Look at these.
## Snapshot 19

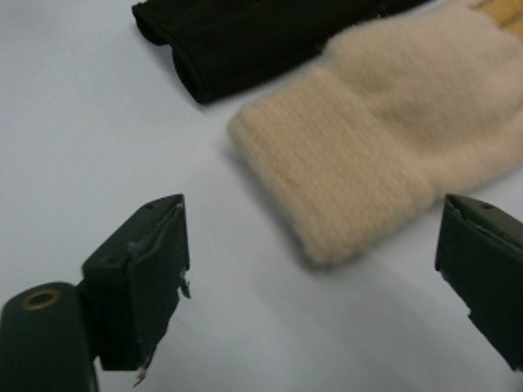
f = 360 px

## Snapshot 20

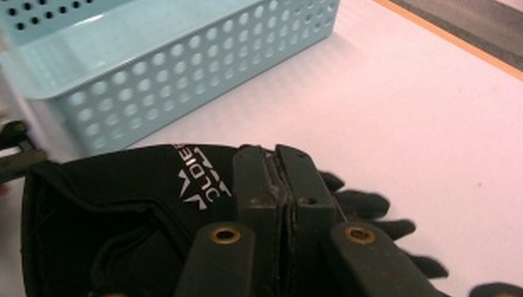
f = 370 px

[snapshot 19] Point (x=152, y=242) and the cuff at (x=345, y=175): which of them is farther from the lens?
I'd go with the cuff at (x=345, y=175).
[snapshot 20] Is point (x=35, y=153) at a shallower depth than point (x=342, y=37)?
Yes.
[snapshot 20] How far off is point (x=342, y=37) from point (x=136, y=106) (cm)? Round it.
It's about 22 centimeters.
